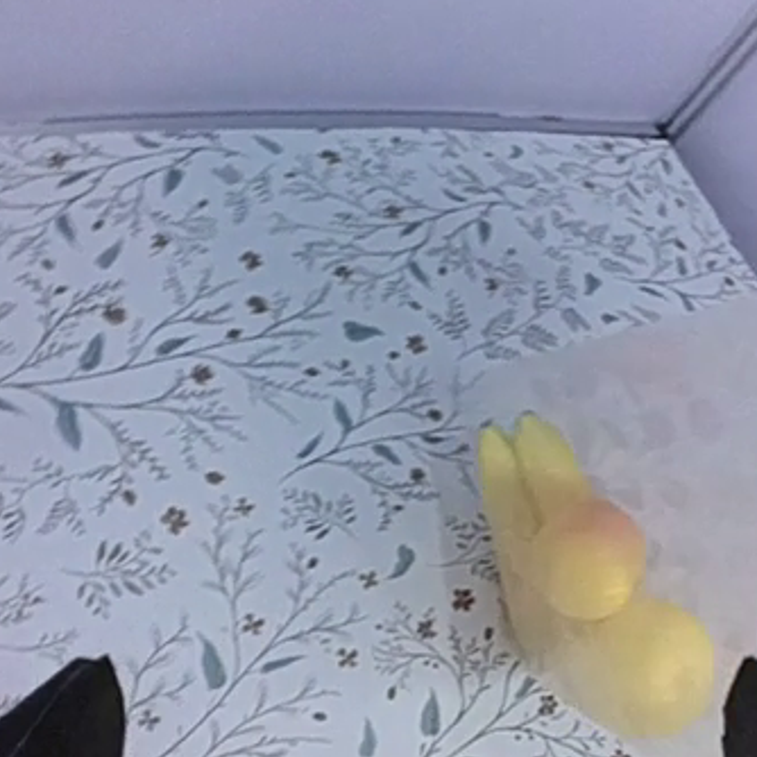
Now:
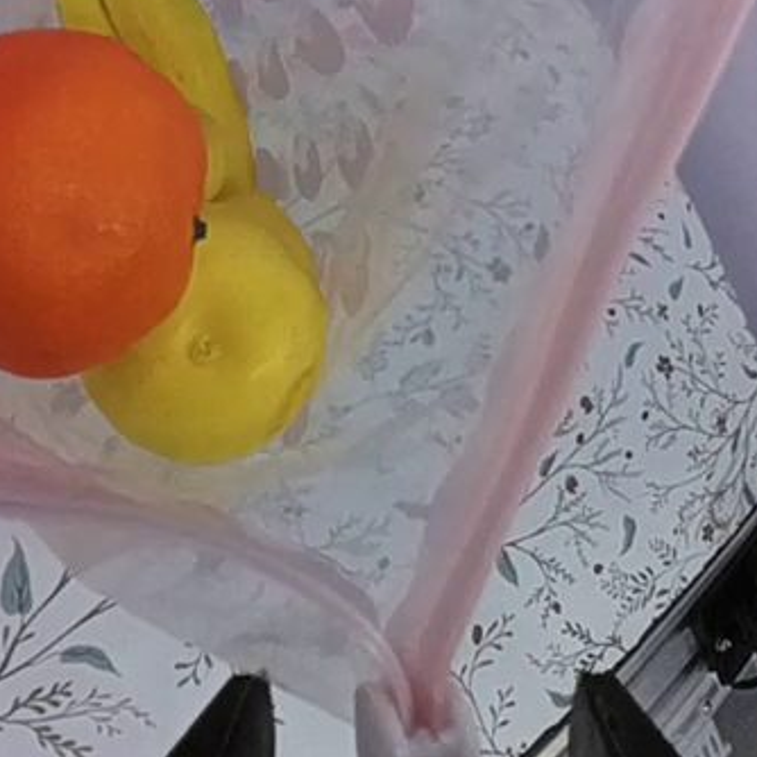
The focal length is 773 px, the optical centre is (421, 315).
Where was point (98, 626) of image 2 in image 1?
[481, 745]
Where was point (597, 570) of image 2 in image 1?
out of view
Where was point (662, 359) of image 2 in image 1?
out of view
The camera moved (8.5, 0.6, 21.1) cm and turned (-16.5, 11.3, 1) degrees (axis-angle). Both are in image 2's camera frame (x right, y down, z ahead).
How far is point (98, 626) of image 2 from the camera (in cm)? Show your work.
In image 1: (481, 745)
Lens distortion: too large to triangulate
Depth by eye ≈ 29.2 cm
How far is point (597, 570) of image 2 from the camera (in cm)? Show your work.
In image 1: out of view, so can't triangulate
Depth by eye ≈ 45.8 cm
